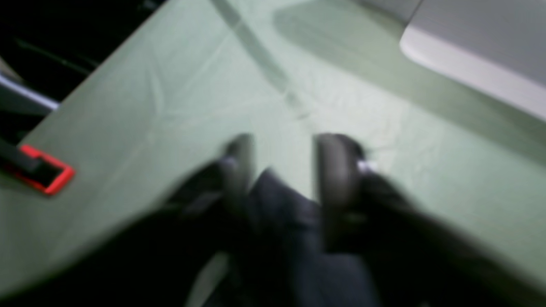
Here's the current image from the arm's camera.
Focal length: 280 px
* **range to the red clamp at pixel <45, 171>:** 10 in
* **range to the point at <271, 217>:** 10 in
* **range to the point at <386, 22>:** 17 in
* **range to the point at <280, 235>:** 9 in
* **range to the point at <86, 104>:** 12 in
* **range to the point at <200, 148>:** 12 in
